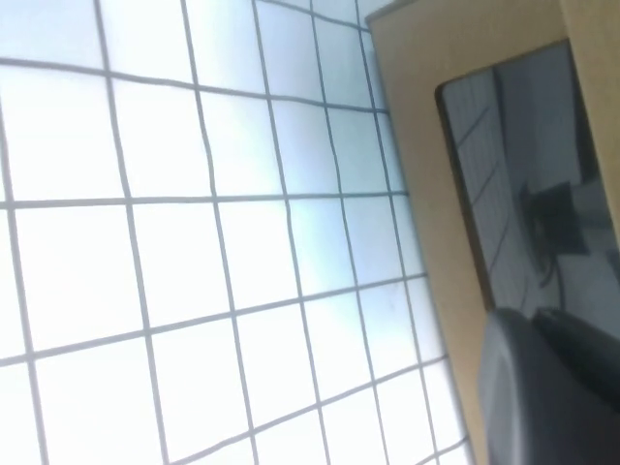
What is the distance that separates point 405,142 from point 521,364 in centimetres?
25.1

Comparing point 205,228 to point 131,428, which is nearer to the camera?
point 131,428

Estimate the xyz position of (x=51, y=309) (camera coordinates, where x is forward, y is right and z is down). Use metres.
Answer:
(0.194, -0.082, 0.023)

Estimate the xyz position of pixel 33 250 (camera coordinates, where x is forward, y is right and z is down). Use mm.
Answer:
(193, -88, 4)

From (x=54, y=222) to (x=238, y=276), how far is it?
0.257 feet

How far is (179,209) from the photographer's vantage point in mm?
234

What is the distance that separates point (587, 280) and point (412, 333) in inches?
3.63

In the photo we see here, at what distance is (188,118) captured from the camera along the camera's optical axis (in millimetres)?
245

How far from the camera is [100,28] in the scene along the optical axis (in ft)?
0.735

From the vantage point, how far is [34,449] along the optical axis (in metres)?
0.183

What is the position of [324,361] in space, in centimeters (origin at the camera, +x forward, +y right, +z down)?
(27.5, 1.0, 5.8)

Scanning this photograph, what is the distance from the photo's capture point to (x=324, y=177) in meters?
0.297

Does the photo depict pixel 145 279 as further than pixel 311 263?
No

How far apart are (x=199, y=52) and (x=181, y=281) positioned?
101 millimetres

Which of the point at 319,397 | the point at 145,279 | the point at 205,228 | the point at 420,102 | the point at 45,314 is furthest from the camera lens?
the point at 420,102

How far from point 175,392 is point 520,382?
0.158m

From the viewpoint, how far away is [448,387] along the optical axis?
338 millimetres

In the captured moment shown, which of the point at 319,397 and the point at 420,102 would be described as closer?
the point at 319,397

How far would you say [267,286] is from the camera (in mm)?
259

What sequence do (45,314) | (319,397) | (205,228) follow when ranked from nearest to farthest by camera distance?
(45,314) < (205,228) < (319,397)

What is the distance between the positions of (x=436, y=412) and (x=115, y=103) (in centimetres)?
23.2

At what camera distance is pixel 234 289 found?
246 millimetres

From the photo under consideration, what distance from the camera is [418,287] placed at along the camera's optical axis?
1.101 feet
